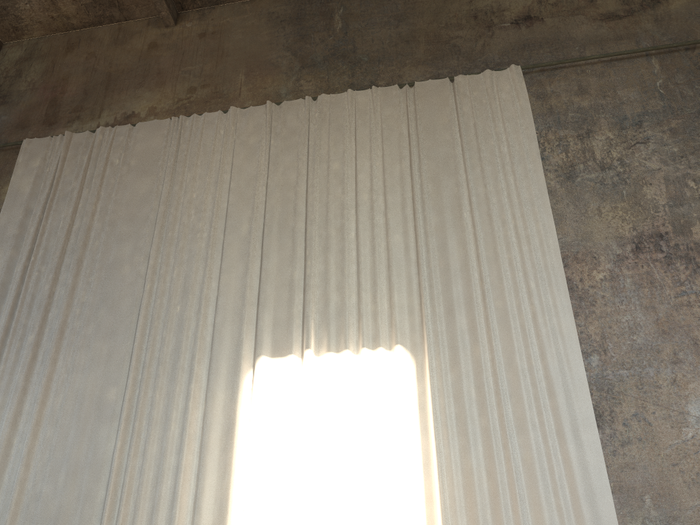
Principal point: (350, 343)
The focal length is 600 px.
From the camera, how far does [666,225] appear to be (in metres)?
7.04

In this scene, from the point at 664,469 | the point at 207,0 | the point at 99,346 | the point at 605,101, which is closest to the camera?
the point at 664,469

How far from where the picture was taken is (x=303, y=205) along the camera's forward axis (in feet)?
26.0

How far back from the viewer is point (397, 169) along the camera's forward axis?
312 inches

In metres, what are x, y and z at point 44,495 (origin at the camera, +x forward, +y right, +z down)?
(6.61, -3.36, 1.68)

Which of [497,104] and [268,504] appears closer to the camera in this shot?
[268,504]

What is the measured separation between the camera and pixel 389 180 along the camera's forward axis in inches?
308

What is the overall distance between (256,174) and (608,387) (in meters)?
5.29

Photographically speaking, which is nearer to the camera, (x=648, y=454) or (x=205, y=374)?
(x=648, y=454)

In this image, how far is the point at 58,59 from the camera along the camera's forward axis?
35.0 ft

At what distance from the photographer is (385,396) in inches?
255

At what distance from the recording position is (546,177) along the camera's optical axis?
7655 millimetres

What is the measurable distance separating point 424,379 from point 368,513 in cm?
156

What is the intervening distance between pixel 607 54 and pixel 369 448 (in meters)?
6.43

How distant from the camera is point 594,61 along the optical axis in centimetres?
843

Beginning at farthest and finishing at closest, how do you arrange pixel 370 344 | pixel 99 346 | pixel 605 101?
pixel 605 101
pixel 99 346
pixel 370 344

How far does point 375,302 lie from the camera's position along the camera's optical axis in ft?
23.1

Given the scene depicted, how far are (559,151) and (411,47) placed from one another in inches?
120

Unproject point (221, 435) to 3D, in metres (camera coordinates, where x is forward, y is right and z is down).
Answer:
(6.61, -1.41, 1.01)

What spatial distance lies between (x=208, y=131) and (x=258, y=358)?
3.98 meters

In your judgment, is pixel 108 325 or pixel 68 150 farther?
pixel 68 150

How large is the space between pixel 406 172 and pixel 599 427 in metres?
3.99

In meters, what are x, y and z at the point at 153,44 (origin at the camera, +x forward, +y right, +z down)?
(10.38, -3.39, -5.16)
